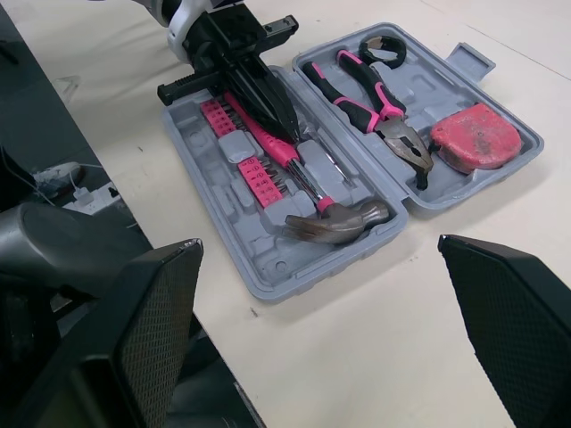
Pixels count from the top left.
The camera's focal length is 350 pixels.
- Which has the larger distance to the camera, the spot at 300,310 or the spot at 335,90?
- the spot at 335,90
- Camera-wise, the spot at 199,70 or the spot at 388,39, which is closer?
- the spot at 199,70
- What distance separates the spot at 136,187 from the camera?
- 292 mm
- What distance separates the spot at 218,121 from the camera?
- 302 mm
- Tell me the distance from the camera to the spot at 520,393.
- 69 mm
